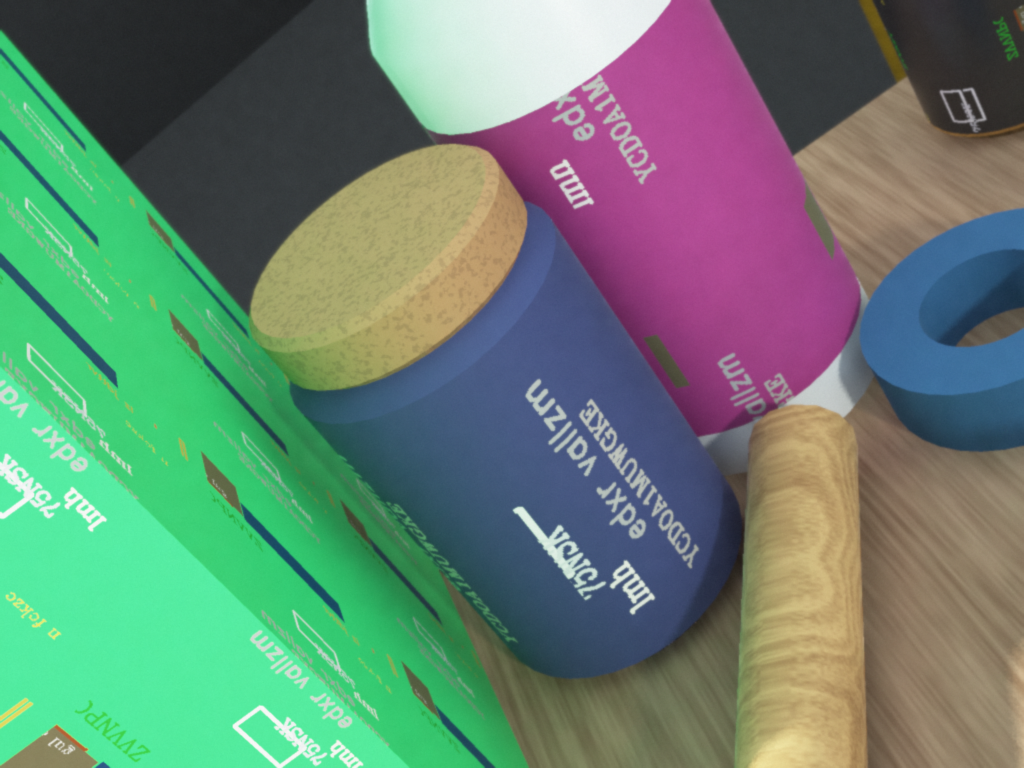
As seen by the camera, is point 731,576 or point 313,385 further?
point 731,576

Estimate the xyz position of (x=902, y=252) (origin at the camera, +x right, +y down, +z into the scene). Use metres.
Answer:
(0.106, -0.036, 0.388)

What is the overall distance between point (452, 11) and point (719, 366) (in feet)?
0.347

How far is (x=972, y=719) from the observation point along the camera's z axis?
27.5 centimetres

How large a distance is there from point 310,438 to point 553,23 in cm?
12.2

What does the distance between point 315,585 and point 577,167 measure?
0.351 feet

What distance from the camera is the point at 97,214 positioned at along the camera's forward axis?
0.299 m

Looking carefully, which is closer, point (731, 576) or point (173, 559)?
point (173, 559)

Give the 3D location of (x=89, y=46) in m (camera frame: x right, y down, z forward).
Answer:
(-0.858, -0.685, 2.894)

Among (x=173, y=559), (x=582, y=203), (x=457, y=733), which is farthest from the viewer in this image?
(x=582, y=203)

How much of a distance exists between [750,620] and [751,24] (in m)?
1.731

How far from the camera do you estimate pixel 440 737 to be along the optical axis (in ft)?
0.877

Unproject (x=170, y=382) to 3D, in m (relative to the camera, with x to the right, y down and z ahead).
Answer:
(-0.062, 0.000, 0.260)

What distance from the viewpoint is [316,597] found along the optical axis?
252 millimetres

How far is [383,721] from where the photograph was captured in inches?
9.38

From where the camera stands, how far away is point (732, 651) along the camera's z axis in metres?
0.319

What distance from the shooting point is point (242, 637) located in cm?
21.3

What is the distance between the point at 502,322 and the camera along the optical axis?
278mm

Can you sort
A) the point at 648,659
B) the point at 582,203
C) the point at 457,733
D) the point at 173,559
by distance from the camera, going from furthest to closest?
the point at 648,659 → the point at 582,203 → the point at 457,733 → the point at 173,559

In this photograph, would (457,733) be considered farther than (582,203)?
No

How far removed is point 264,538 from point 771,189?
14.7 cm

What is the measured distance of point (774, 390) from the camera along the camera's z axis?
1.125 ft

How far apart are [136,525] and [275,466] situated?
0.309 ft
